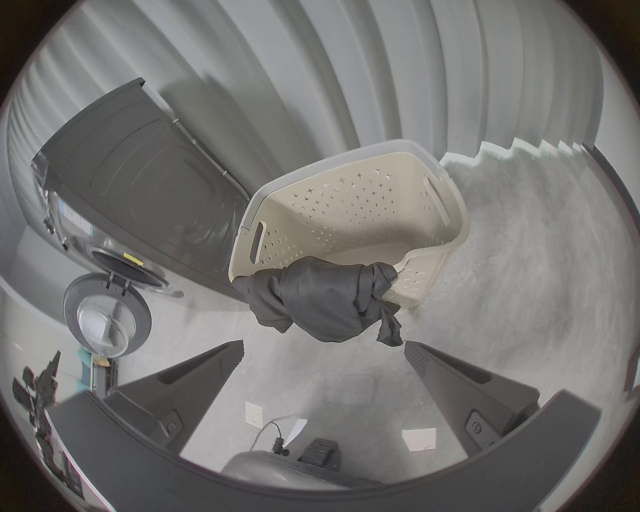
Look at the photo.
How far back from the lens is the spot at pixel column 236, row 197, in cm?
59.4 cm.
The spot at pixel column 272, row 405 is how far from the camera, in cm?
46.5 cm.
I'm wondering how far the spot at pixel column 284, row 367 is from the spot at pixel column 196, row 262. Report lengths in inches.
17.1 in.
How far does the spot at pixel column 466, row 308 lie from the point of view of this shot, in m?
0.379 m.
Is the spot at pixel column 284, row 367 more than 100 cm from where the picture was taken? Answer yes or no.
No.
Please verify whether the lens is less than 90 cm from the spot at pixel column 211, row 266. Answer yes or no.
Yes.
